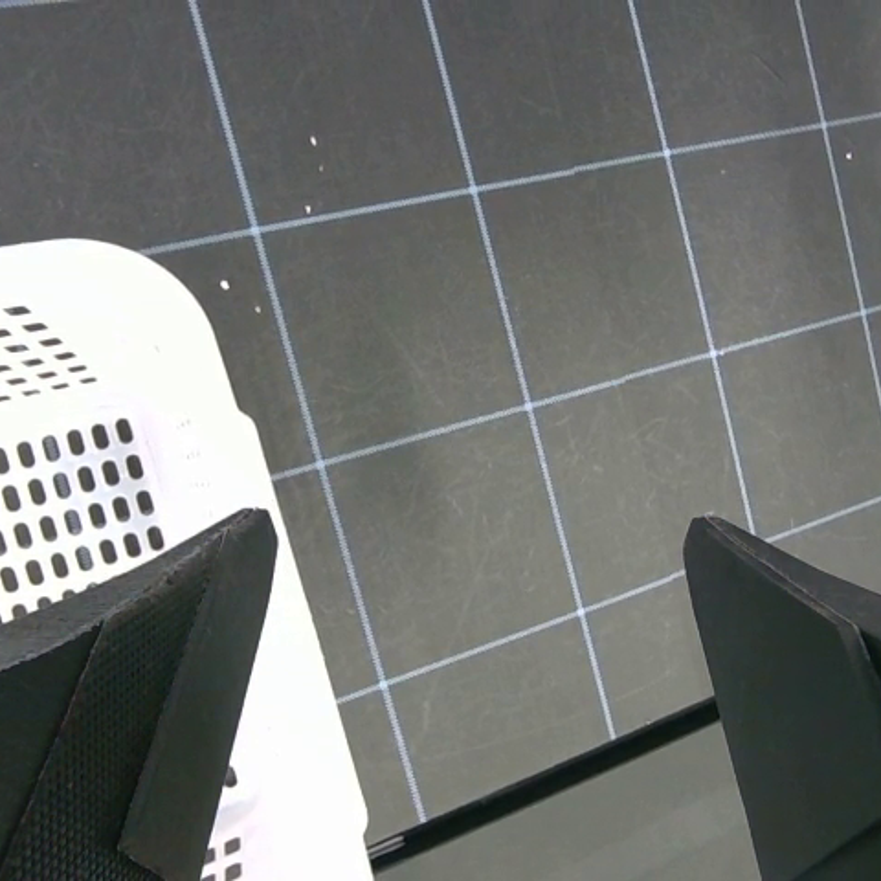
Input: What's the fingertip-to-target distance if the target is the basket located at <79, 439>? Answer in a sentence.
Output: The Euclidean distance from the gripper fingertips to the basket located at <79, 439> is 8.9 inches.
